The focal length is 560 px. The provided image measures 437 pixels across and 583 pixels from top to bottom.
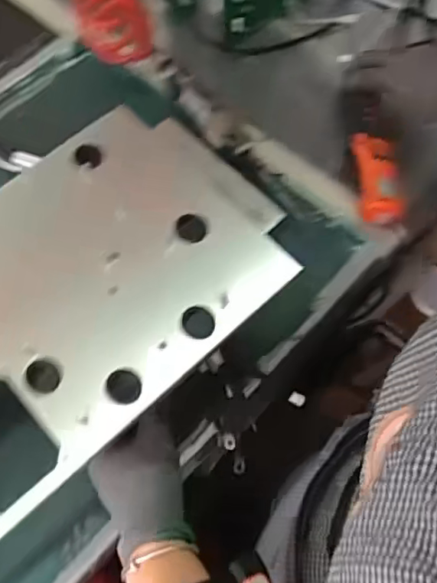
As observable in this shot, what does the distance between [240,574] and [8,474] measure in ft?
0.872

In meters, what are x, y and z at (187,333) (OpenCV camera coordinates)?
(-0.026, 0.034, 0.461)

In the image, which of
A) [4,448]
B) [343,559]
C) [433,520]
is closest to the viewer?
[433,520]

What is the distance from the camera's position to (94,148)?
526 millimetres

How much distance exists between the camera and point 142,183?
50.3 cm

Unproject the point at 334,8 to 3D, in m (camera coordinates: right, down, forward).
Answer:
(0.169, -0.417, 0.828)

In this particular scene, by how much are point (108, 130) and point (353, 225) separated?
309 millimetres

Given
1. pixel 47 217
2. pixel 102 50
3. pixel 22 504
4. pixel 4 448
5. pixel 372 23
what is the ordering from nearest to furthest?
pixel 22 504 → pixel 47 217 → pixel 4 448 → pixel 102 50 → pixel 372 23

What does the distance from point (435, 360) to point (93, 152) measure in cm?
35.2

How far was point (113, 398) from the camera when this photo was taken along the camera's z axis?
1.423 ft

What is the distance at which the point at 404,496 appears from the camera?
26.5 centimetres

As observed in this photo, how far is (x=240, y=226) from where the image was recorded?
51.0 cm

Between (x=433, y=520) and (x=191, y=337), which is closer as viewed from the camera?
(x=433, y=520)

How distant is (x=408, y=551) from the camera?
0.241 metres

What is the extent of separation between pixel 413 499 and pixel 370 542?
0.028 m

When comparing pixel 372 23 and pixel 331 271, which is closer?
pixel 331 271

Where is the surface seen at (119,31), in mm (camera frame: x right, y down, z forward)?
(-115, -303, 637)

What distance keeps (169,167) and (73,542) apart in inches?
13.79

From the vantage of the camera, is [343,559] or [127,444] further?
[127,444]

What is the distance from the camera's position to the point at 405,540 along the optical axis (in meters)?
0.247

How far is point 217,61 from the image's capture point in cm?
76.2

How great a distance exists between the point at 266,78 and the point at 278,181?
0.754ft

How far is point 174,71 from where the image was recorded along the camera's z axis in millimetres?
677
